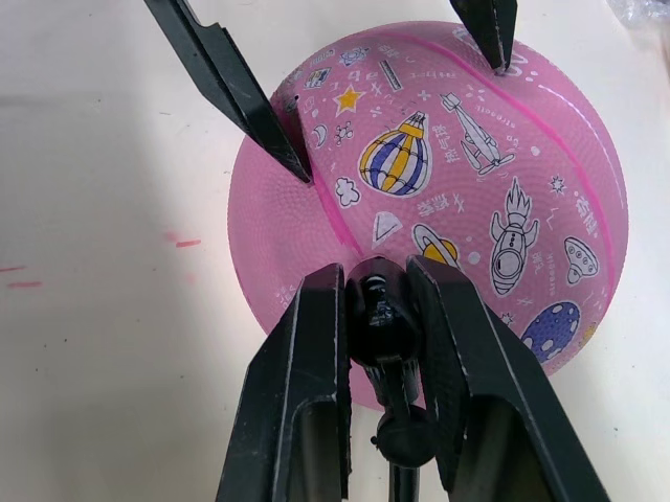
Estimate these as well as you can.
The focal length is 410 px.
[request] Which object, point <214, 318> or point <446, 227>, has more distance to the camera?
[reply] point <214, 318>
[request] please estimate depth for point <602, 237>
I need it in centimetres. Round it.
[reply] 12
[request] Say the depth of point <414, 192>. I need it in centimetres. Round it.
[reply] 11
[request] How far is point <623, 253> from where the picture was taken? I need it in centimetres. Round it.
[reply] 13
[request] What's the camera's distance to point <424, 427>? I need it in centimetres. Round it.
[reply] 9
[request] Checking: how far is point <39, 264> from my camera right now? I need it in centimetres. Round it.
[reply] 24
